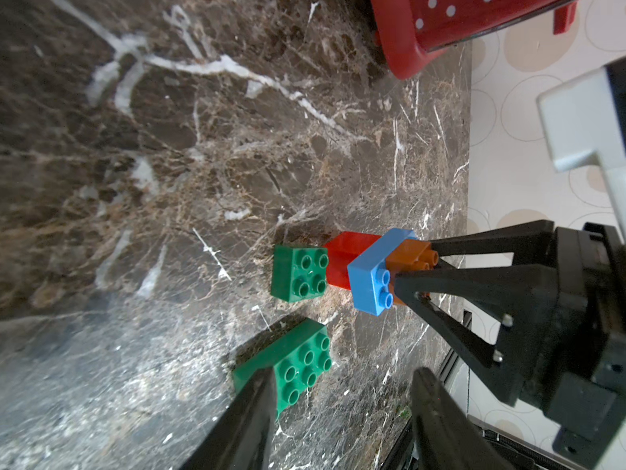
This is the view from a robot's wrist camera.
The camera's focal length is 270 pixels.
From the end effector fingertips to the dark green square brick at x=299, y=273 it is 8.3 centimeters.
With the gripper as reference, the dark green oblong brick at x=292, y=366 sits to the left.
Only counting the approach direction, the dark green oblong brick at x=292, y=366 is forward of the fingertip plane by 5.0 centimeters.
